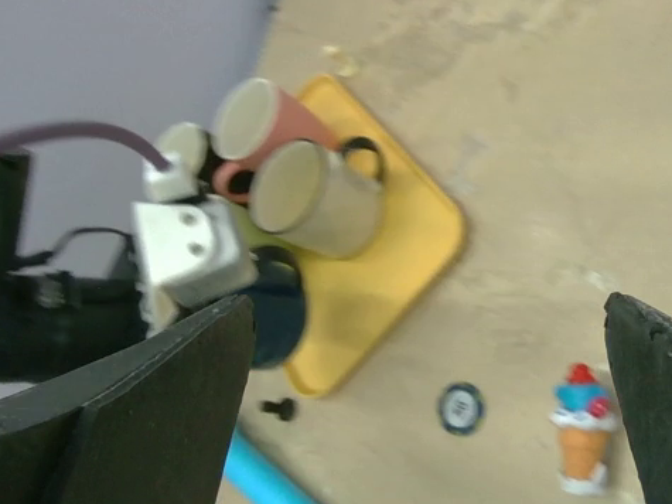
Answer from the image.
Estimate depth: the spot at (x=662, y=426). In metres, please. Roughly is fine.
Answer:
It's about 0.11 metres away.
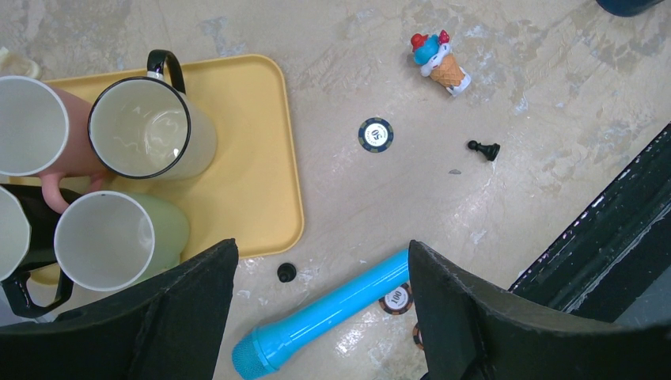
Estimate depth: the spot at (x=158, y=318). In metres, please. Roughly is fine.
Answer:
It's about 0.08 metres away.
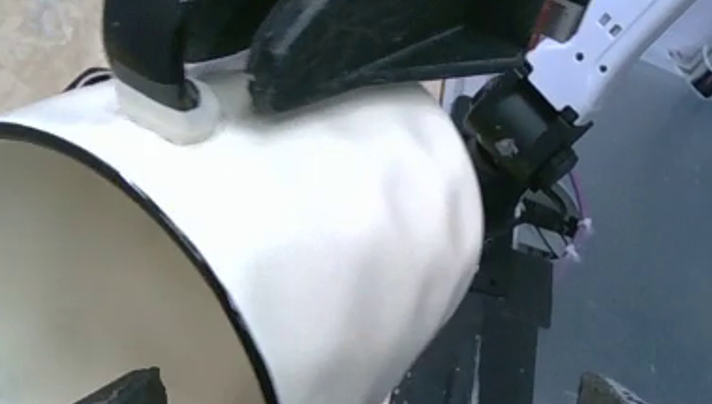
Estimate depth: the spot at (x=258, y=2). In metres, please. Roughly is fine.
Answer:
It's about 0.14 metres away.
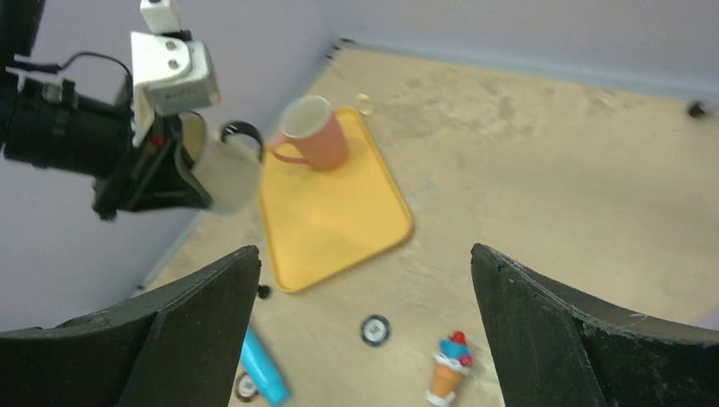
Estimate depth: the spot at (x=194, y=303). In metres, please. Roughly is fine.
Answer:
It's about 0.09 metres away.
